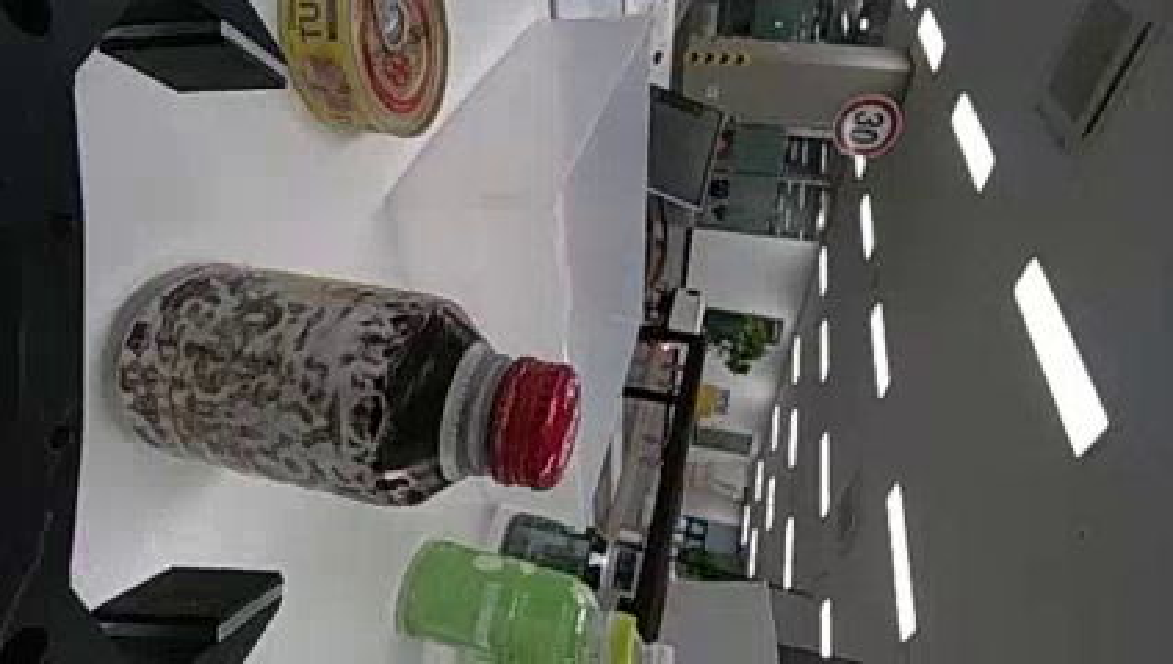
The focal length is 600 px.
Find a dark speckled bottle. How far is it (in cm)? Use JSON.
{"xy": [319, 383], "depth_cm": 15.9}
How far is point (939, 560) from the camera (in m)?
4.160
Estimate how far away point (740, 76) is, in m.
7.787
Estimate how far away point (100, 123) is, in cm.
16.9
